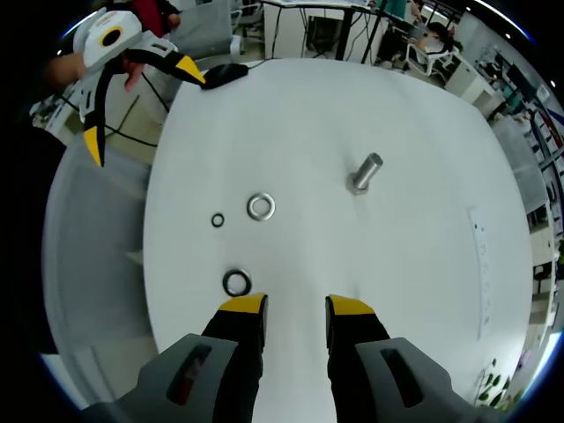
Input: Give me the range from the camera to pixel column 241, row 122. No need to be exact.
Output: 11 inches
Input: How far apart, point to point, are pixel column 426, row 271 and pixel column 236, row 308? No need to be exact.
Output: 10 inches
Input: Find the distance between pixel column 426, row 271 and the camera. No need to be exact.
Output: 8 inches
Input: Please tell me whether pixel column 236, row 308 or pixel column 144, row 315 is farther from the camera.
Output: pixel column 144, row 315
Input: From the viewpoint of this shot, is pixel column 267, row 77 under 21 inches away? Return a boolean.
Output: true
Input: Which one is more distant from the lens: pixel column 359, row 348 or pixel column 225, row 210?
Output: pixel column 225, row 210
